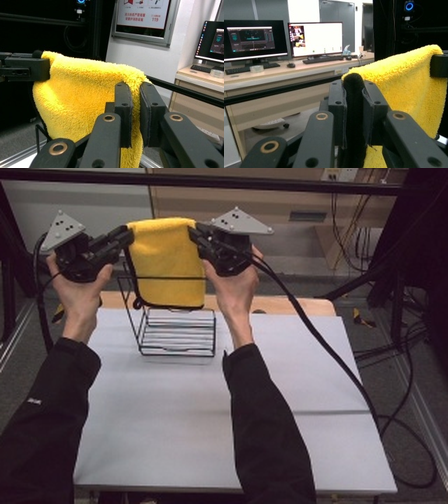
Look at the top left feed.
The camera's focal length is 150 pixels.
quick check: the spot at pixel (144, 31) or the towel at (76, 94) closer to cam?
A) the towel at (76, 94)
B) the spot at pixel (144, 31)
A
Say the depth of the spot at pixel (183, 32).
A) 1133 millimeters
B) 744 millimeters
A
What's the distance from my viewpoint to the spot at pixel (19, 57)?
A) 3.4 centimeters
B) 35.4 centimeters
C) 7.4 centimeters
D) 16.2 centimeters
D
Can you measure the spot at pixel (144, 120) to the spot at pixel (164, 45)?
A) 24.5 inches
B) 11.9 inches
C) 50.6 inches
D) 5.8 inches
C
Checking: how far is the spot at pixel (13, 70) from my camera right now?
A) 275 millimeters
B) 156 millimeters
B
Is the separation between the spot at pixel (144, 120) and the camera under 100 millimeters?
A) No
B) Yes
B
